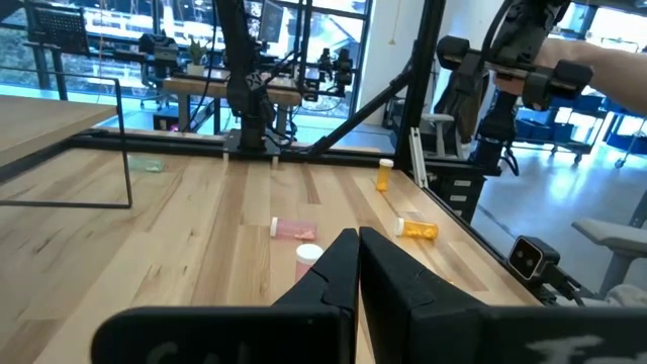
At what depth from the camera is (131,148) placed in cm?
70.1

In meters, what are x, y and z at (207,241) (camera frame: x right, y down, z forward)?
(-0.155, 0.073, 0.426)

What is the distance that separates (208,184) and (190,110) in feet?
5.514

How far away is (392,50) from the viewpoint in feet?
15.303

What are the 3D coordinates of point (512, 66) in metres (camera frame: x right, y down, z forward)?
(0.248, -0.159, 0.435)

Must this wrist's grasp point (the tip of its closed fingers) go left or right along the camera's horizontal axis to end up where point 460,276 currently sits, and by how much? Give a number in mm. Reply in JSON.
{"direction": "right", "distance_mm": 164}

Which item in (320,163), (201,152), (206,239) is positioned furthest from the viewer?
(320,163)

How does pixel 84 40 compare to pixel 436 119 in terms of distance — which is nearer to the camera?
pixel 436 119

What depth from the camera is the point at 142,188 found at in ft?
1.782

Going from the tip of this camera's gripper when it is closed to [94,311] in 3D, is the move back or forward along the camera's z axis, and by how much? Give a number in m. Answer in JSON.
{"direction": "forward", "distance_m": 0.185}

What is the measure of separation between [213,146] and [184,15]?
10.768 ft

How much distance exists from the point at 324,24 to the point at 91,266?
453.9 centimetres

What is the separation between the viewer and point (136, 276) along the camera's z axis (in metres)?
0.345

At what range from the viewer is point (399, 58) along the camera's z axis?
472.0cm

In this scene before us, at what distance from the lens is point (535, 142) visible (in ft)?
15.424

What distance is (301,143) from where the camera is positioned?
848 millimetres

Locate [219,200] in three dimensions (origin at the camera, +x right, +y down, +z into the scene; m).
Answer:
(-0.175, 0.026, 0.536)

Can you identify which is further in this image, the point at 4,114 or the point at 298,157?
the point at 298,157

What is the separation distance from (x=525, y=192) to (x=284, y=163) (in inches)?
134.47

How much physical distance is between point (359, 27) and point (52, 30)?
349.8 cm

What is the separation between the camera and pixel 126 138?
0.727 m

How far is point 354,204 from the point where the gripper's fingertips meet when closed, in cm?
48.7

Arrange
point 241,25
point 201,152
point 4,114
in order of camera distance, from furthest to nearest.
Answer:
point 201,152, point 241,25, point 4,114

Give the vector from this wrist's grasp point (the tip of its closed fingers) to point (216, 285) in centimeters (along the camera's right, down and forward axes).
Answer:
(-12.8, 8.9, 24.0)

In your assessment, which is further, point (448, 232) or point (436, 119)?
point (436, 119)

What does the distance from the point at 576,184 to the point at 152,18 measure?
5149mm

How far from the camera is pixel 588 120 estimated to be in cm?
454.1
